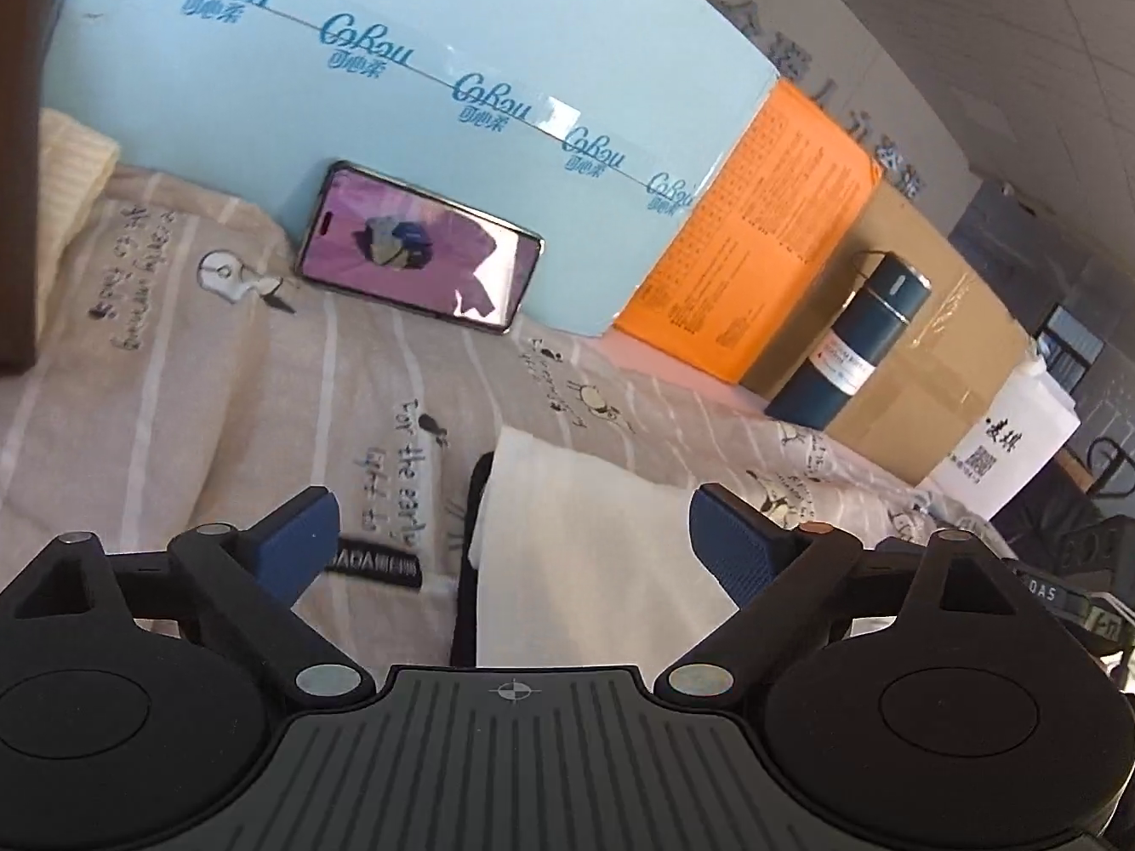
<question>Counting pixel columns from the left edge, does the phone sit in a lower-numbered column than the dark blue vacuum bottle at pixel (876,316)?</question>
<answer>Yes</answer>
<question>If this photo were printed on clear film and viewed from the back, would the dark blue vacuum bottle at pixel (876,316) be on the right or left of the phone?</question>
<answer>Left</answer>
